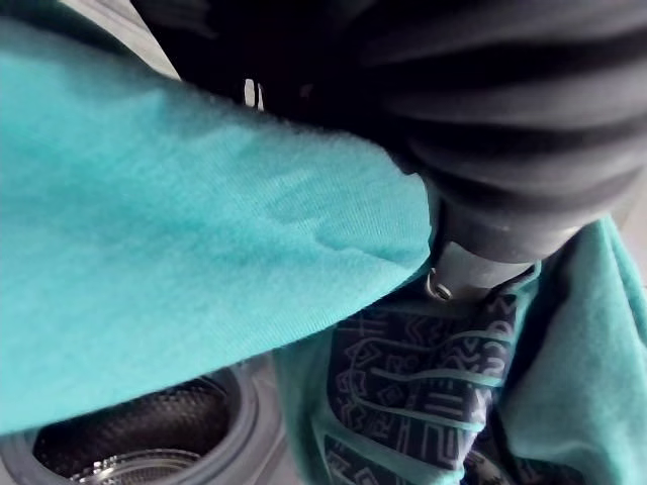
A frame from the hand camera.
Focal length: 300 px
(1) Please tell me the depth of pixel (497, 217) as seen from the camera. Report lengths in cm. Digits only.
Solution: 8.0
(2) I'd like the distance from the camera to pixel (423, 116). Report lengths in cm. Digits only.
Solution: 7.0
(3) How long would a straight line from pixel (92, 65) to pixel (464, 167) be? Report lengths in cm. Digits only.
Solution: 8.5
